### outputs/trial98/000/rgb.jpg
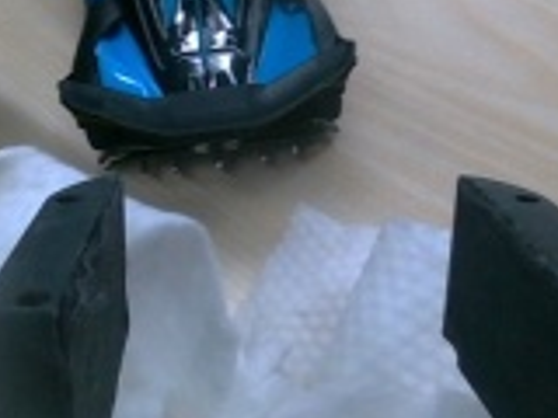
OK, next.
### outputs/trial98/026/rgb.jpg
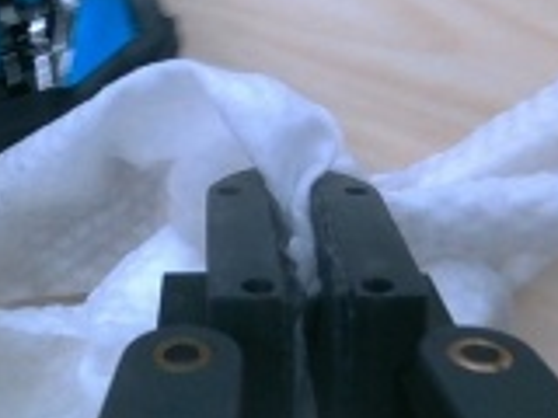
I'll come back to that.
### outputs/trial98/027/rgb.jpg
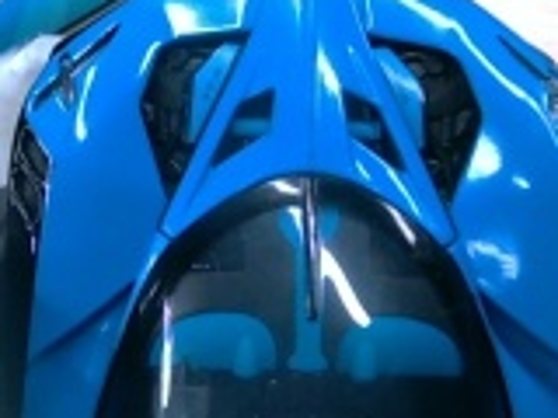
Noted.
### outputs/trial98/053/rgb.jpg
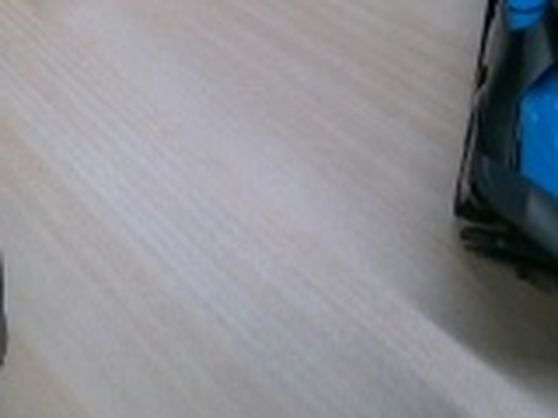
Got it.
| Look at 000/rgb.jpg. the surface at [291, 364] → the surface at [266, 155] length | 0.058 metres. |
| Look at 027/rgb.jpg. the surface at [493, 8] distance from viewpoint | 0.302 metres. |
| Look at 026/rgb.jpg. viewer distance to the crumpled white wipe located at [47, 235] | 0.111 metres. |
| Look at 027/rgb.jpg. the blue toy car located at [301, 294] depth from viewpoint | 0.070 metres. |
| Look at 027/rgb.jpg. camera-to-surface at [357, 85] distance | 0.075 metres. |
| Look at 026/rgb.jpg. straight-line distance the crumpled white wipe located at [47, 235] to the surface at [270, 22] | 0.090 metres. |
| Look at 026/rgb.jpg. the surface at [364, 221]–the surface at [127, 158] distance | 0.038 metres. |
